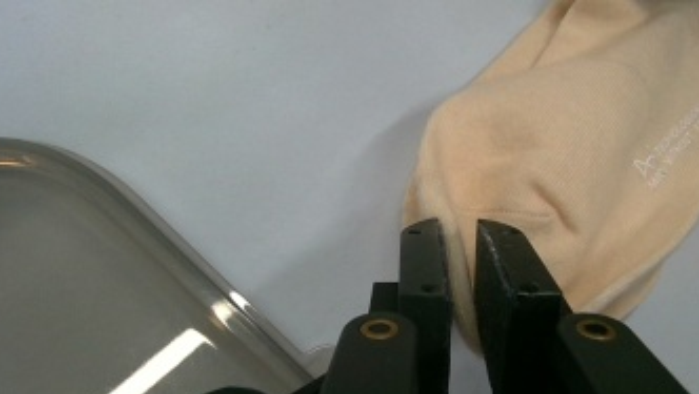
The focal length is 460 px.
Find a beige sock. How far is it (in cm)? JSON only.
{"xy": [584, 146], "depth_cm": 11.5}
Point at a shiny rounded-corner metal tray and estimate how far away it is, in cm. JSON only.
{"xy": [112, 331], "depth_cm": 10.3}
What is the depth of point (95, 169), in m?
0.12
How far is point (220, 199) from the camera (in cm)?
12.1
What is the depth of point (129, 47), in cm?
13.0
